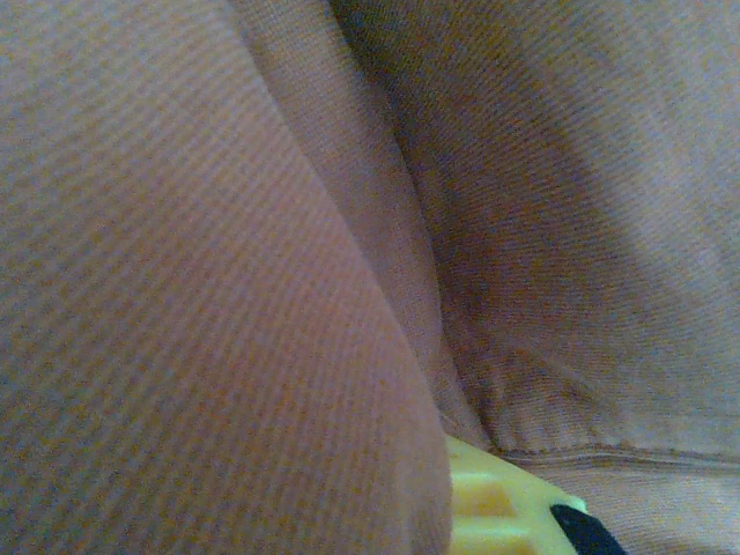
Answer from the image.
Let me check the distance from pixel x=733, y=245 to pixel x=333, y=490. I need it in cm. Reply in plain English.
Roughly 8.6 cm in a straight line.
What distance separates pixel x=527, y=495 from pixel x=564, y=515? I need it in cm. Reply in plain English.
Straight line: 0.6 cm.
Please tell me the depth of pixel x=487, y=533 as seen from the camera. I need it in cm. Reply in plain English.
I'd say 5.8 cm.
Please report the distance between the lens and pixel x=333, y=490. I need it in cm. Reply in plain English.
I'd estimate 5.4 cm.
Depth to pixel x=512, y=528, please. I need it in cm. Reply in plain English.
5.8 cm.
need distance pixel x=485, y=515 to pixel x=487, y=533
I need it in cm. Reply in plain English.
Roughly 0.4 cm.
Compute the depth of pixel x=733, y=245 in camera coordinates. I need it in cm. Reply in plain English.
Roughly 8.6 cm from the viewpoint.
